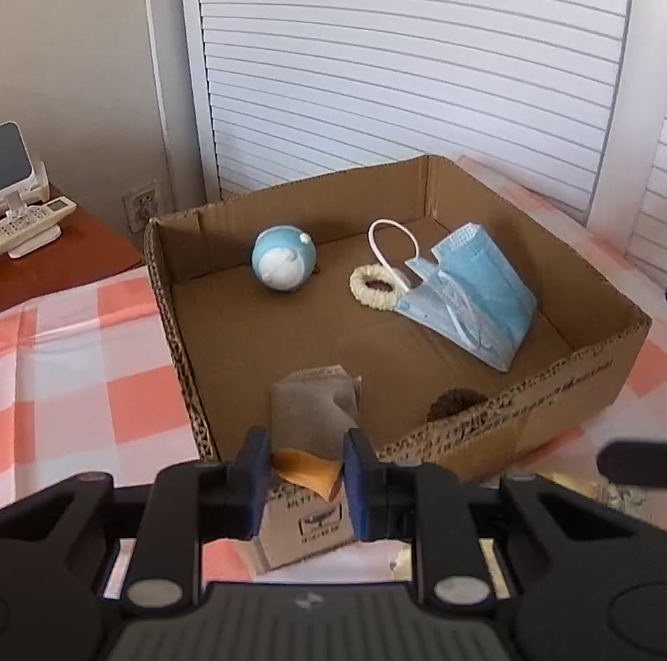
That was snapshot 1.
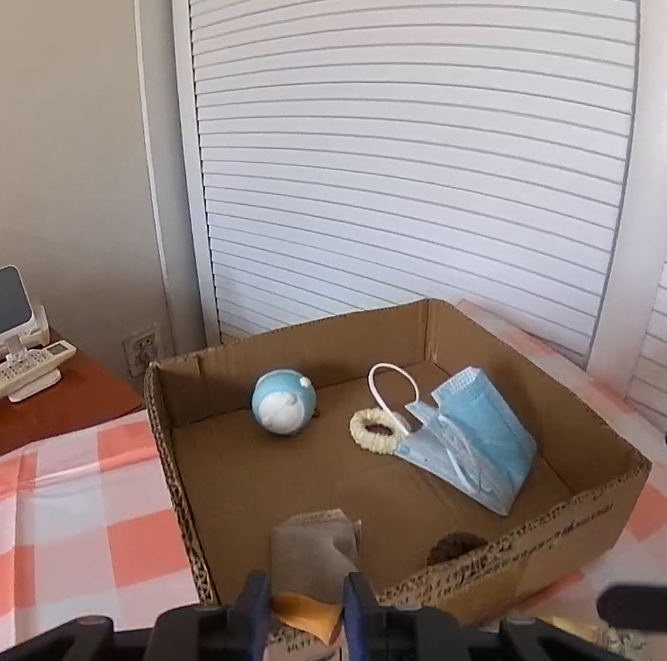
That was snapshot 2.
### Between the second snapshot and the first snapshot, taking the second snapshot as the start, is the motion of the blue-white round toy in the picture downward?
no

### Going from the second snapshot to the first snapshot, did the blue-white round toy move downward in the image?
no

